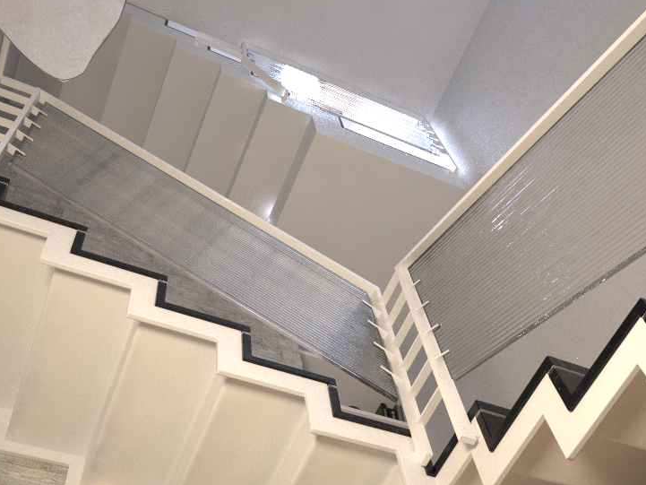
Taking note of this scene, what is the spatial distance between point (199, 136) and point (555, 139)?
10.8 ft

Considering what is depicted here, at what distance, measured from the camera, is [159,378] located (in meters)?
2.67

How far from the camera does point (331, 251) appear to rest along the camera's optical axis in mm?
5140

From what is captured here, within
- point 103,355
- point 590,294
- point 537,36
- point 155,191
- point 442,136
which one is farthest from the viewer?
point 442,136

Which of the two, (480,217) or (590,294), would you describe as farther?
(590,294)

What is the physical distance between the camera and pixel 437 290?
2.67 metres

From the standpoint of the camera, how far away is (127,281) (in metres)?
2.64

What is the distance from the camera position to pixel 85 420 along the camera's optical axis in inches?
115

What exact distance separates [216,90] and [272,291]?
2.50 metres

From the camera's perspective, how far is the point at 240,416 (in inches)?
101

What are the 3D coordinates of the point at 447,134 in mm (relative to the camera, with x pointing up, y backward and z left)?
(757, -5640, -877)

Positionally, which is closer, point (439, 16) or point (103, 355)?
point (103, 355)

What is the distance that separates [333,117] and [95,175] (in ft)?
7.66

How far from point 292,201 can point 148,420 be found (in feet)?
7.90

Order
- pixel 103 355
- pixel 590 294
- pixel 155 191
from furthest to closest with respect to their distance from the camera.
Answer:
pixel 590 294, pixel 155 191, pixel 103 355

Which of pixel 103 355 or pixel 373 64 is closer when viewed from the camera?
pixel 103 355

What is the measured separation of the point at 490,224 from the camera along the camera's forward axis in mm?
2461

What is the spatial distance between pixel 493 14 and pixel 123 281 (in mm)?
3836

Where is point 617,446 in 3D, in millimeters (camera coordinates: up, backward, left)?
(-559, -2113, -814)

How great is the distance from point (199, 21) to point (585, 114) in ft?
12.9

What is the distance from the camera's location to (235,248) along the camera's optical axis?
3.05 metres

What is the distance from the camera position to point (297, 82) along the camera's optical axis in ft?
17.6

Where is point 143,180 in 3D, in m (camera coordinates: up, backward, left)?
(0.24, -3.25, 0.71)
